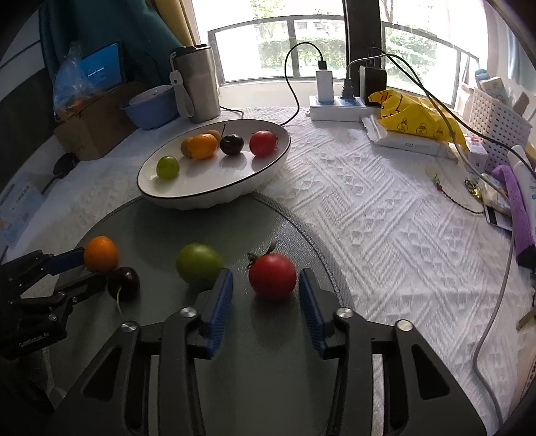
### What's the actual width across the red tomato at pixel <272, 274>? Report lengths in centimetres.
Somewhere near 2.7 centimetres.

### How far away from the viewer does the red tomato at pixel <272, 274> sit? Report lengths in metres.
0.110 metres from the camera.

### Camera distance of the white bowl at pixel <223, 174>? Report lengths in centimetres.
The camera is 21.4 centimetres from the white bowl at pixel <223, 174>.

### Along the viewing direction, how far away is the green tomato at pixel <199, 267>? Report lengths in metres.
The depth is 0.116 metres.

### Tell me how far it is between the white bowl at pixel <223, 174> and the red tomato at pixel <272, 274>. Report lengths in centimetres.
Best guess: 13.8 centimetres.

